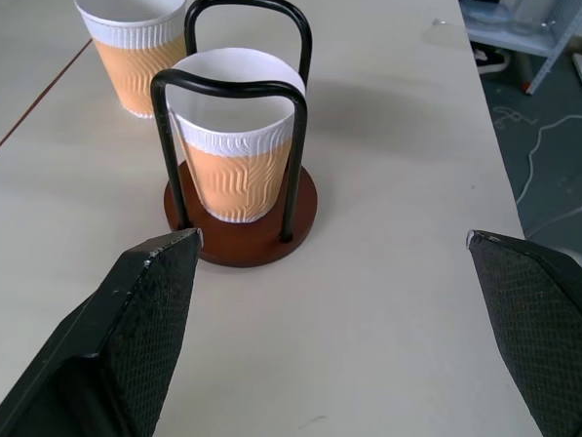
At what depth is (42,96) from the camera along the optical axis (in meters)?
0.318

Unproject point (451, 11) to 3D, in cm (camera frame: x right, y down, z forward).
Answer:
(20.6, -26.6, 48.0)

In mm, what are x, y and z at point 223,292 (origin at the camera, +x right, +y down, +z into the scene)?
(-40, 44, 233)

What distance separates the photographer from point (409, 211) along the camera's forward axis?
0.284 meters

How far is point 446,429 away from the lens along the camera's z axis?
7.89 inches

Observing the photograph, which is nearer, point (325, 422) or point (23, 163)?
point (325, 422)

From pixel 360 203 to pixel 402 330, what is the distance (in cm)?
9.6

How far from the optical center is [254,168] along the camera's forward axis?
0.205 meters

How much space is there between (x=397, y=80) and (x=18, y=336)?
0.365 metres

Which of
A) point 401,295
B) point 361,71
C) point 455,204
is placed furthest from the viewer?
point 361,71

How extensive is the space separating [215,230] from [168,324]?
0.172 metres

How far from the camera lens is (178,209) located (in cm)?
22.5

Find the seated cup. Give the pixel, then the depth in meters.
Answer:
(240, 145), 0.187 meters

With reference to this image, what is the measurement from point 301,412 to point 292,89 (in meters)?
0.160

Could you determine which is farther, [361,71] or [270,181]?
[361,71]

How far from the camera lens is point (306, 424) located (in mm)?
196

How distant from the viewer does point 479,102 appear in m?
0.375

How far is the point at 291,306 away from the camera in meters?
0.232
